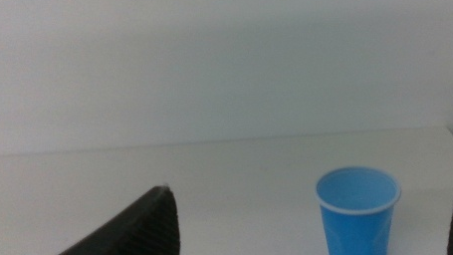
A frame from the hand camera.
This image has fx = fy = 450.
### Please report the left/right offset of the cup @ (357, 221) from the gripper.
right: 4.6cm

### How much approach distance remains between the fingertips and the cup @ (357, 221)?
around 19.4cm

